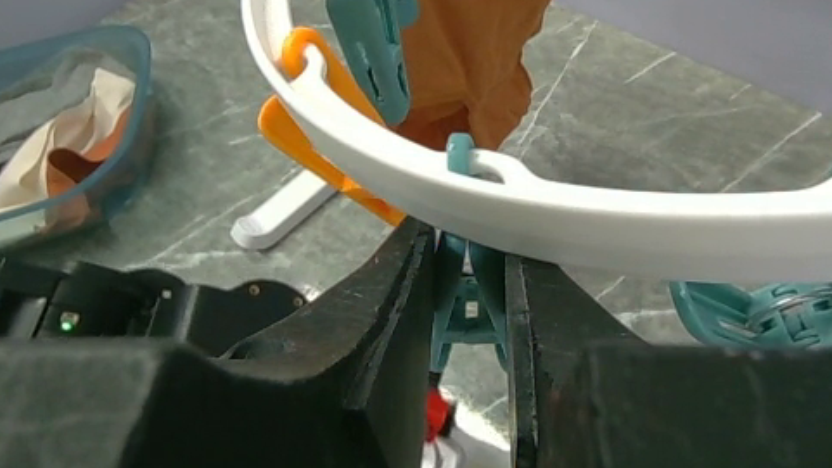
Q1. The teal clip at (480, 289) within 40 millimetres of the fingers' ends? Return a boolean.
A1. true

